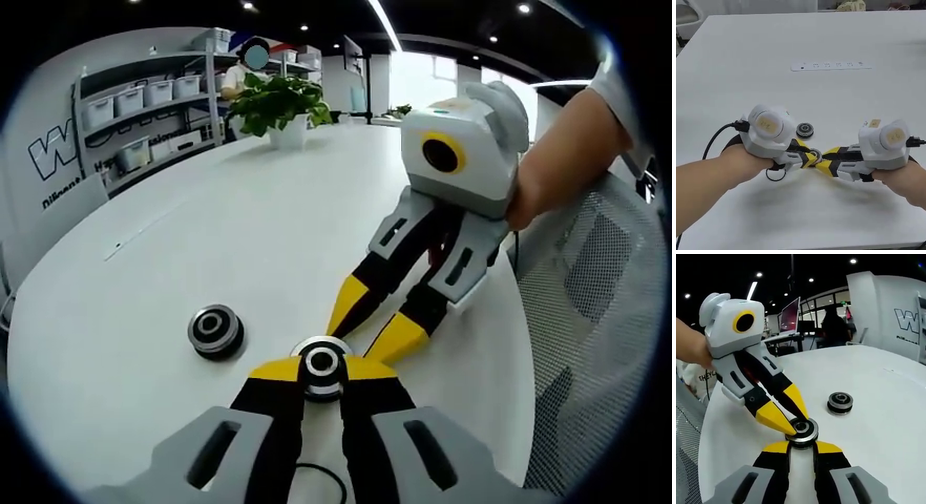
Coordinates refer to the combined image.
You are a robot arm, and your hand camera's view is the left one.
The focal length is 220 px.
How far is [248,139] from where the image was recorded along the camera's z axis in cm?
103.9

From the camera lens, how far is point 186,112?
1844 mm

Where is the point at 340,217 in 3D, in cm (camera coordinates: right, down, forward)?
(1.2, -5.1, 29.6)

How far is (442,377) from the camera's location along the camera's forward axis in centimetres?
12.5

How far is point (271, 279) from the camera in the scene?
0.205m

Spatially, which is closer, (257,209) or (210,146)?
(257,209)

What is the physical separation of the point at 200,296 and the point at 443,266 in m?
0.206

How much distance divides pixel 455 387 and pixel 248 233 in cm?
27.4

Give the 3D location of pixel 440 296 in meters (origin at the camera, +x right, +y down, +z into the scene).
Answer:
(0.062, 0.023, 0.116)

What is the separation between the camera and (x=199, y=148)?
6.793ft

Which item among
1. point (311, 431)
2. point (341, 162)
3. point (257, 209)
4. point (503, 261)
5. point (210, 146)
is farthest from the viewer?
point (210, 146)

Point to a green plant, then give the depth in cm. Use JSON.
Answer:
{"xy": [275, 102], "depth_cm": 58.1}

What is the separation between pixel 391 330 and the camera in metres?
0.122

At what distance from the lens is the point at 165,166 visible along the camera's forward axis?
5.943 ft

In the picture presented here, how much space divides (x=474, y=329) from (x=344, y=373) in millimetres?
131

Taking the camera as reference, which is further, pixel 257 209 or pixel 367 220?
pixel 257 209

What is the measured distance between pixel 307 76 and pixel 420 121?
4955 mm

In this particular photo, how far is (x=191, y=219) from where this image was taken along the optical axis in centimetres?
31.2
